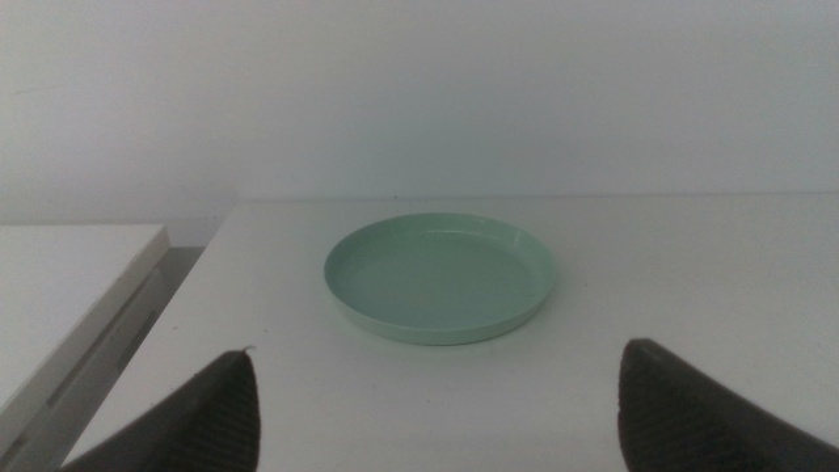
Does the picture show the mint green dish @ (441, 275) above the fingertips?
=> yes
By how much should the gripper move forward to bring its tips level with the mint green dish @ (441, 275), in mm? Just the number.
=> 338
